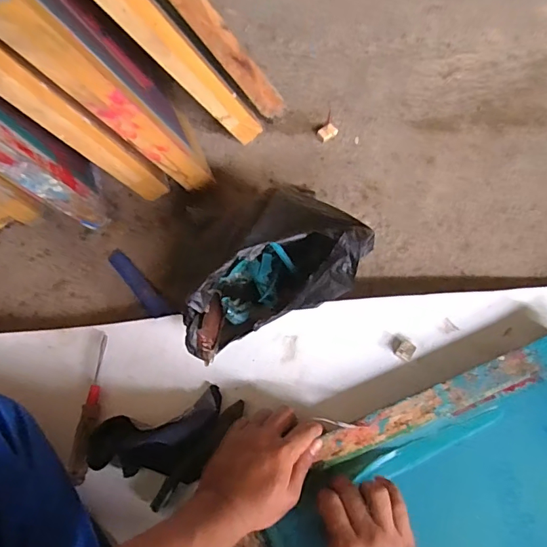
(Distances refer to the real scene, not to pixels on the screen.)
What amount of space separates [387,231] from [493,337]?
19.7 cm

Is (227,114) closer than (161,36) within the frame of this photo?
No

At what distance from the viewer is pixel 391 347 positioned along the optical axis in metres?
0.551

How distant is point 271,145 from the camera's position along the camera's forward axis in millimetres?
708

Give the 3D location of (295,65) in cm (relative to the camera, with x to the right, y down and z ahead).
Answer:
(3.7, -35.0, 75.6)

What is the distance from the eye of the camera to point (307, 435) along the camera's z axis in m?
0.479

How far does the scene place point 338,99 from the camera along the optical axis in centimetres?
72.4

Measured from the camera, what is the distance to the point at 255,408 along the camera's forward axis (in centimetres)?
54.5

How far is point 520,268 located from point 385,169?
234 mm

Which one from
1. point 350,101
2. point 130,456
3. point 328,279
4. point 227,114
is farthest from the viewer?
point 350,101

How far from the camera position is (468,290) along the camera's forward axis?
584 mm

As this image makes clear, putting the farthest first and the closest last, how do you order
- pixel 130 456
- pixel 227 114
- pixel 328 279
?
pixel 227 114 > pixel 130 456 > pixel 328 279

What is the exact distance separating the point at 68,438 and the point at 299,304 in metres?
0.318

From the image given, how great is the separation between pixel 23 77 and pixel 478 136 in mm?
612

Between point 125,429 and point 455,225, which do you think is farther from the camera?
point 455,225

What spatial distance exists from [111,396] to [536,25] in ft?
2.918

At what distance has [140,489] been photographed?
50.7 centimetres

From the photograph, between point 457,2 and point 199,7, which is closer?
point 199,7

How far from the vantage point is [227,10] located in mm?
812

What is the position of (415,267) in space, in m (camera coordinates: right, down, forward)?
(0.195, -0.009, 0.615)

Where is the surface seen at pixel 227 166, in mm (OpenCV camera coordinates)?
(-71, -166, 698)

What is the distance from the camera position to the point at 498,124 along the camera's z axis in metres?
0.695

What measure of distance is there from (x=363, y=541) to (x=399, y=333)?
234 millimetres
